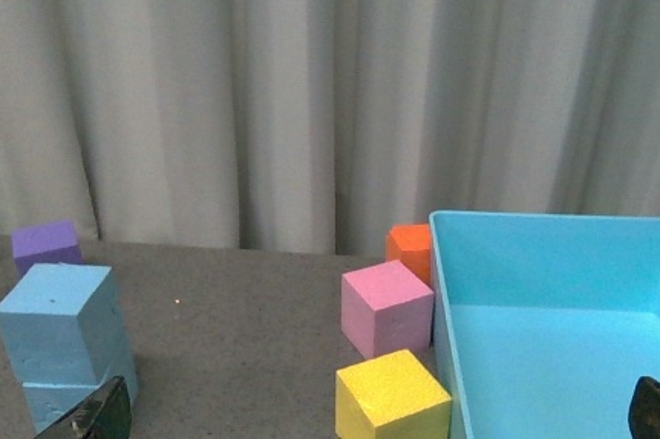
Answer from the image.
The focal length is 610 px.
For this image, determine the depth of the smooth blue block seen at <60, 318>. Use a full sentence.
From where the picture was taken, the smooth blue block seen at <60, 318> is about 15.3 in away.
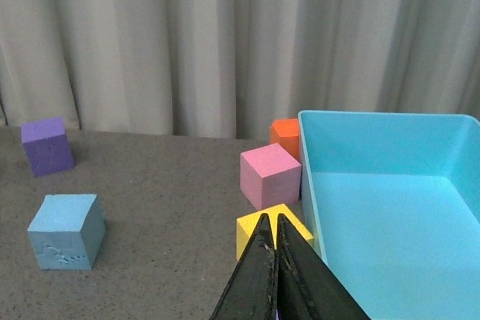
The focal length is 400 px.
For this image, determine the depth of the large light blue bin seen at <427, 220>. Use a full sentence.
From where the picture was taken, the large light blue bin seen at <427, 220> is about 20.0 in away.
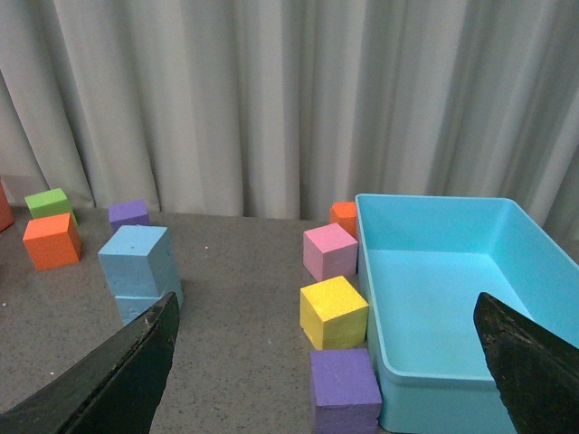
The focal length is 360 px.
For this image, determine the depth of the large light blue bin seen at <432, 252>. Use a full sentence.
From where the picture was taken, the large light blue bin seen at <432, 252> is about 23.5 in away.
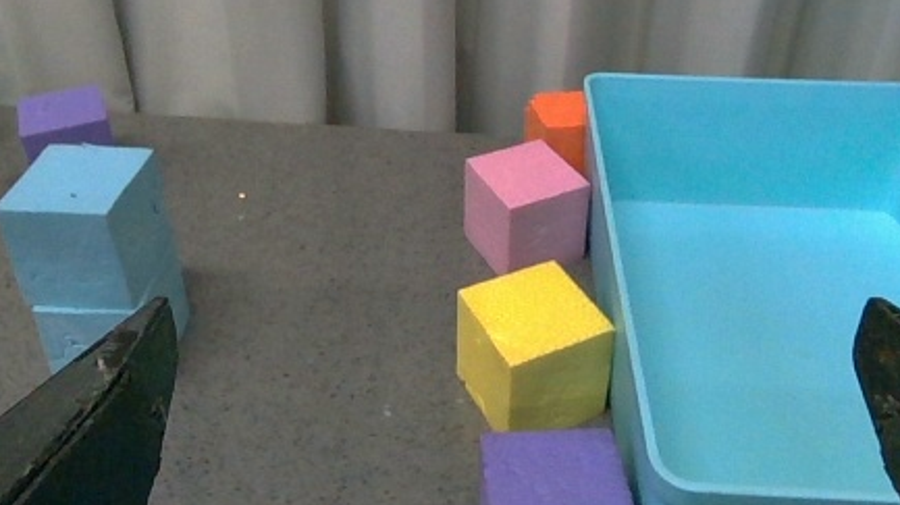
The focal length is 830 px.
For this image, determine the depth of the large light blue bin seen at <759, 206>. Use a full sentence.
From where the picture was taken, the large light blue bin seen at <759, 206> is about 23.6 in away.
